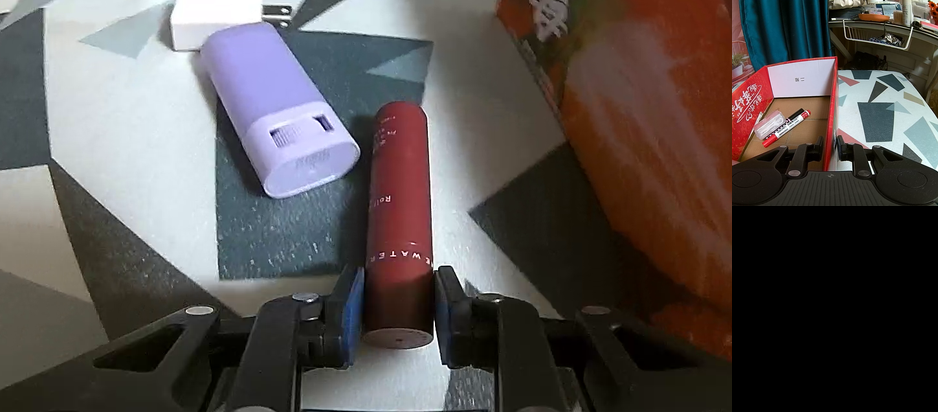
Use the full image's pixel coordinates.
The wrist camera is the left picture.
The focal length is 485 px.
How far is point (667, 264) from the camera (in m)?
0.172
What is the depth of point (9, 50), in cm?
20.6
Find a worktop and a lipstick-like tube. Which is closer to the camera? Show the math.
Worktop: at (81, 137), depth ≈ 18.4 cm
Lipstick-like tube: at (397, 215), depth ≈ 15.9 cm
Compare the depths: 15.9 < 18.4
Answer: lipstick-like tube
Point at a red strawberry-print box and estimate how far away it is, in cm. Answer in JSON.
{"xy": [652, 112], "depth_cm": 17.7}
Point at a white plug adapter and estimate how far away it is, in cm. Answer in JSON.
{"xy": [217, 22], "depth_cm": 22.0}
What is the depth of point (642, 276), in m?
0.188
